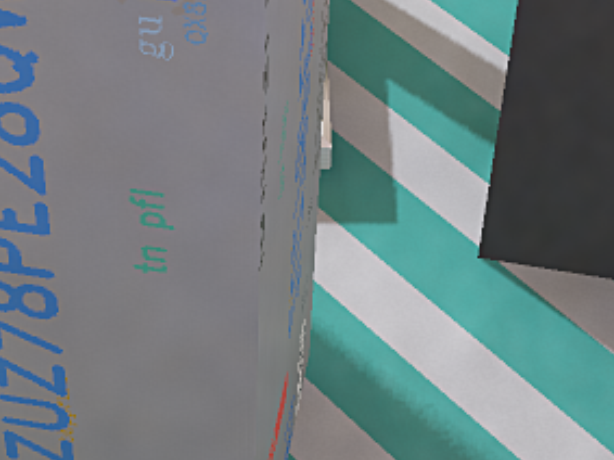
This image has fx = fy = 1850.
i need the depth for the point at [265, 220]
[a] 11.2 inches
[b] 21.7 inches
a
i need the depth for the point at [491, 103]
[a] 12.7 inches
[b] 27.4 inches
[c] 40.2 inches
[d] 18.7 inches
d
i need the depth for the point at [7, 87]
[a] 1.1 inches
[b] 10.4 inches
[c] 2.3 inches
[d] 4.9 inches
b
